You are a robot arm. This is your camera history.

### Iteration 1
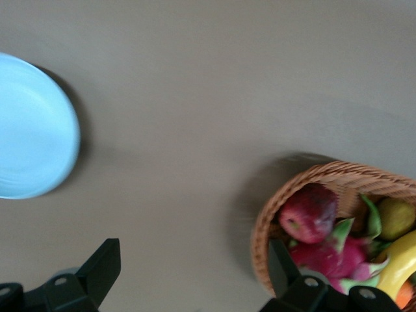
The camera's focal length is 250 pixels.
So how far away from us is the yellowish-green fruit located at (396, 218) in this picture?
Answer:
37.6 centimetres
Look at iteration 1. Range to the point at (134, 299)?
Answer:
43.2 centimetres

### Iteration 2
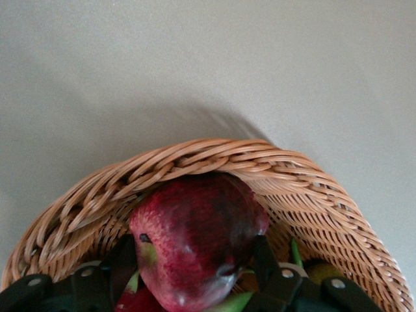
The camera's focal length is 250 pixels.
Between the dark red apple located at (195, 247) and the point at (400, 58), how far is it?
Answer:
22.4 centimetres
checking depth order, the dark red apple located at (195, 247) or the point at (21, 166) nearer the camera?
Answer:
the dark red apple located at (195, 247)
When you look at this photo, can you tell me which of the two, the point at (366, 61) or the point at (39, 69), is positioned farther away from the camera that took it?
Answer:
the point at (366, 61)

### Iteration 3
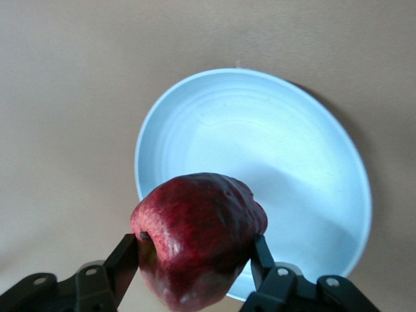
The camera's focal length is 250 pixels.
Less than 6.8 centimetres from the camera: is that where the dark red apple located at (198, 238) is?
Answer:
no
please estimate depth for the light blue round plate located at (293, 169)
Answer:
19.2 centimetres
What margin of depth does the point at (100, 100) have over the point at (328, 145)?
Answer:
11.3 centimetres
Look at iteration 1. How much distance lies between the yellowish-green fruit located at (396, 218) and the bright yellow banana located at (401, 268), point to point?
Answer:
7.0 centimetres
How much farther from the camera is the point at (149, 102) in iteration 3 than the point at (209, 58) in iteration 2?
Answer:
7.5 centimetres
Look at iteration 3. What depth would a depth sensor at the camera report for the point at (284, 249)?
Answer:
21.1 centimetres
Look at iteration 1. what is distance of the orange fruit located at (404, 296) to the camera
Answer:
38.2 centimetres
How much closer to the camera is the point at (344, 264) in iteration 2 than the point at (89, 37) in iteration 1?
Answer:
14.0 centimetres
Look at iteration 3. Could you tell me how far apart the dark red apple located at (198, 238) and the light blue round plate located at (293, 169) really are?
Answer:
10.1 centimetres
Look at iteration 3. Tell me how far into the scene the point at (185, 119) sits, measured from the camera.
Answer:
22.2 centimetres
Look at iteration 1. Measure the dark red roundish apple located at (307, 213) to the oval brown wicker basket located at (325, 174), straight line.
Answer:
5.9 centimetres
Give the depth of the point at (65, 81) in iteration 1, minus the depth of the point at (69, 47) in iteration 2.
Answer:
20.2 centimetres
